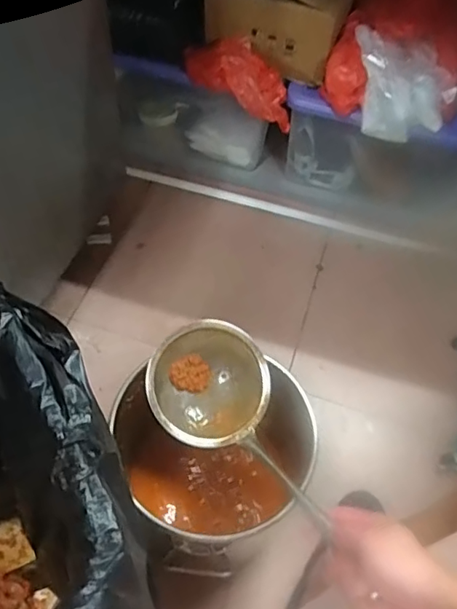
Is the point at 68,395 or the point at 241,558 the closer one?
the point at 68,395

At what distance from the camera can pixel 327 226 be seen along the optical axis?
4.481 ft

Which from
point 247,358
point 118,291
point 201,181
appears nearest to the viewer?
point 247,358

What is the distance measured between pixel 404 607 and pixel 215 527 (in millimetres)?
426

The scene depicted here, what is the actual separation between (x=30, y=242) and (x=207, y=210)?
19.57 inches

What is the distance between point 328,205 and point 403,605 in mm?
1131

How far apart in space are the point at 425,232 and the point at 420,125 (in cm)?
31.3

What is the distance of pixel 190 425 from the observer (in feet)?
2.046

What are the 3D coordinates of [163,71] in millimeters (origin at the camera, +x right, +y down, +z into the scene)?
(-158, -562, 1302)

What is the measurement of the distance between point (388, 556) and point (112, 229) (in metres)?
1.036

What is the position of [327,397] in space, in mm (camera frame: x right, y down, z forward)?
(211, 198, 1143)

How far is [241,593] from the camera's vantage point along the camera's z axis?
0.835 metres

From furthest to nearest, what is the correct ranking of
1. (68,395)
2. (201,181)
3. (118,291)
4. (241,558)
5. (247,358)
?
(201,181), (118,291), (241,558), (247,358), (68,395)

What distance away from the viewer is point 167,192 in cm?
136.2

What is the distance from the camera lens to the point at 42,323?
0.526m

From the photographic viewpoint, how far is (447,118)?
3.927 ft

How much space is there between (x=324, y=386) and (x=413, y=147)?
0.614m

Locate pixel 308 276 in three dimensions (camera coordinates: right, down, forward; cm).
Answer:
(19.9, -7.0, 134.4)

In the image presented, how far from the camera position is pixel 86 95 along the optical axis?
3.365ft

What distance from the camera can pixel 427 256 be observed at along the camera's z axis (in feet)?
4.587

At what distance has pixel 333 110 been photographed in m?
1.190

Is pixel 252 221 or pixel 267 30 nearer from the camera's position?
pixel 267 30
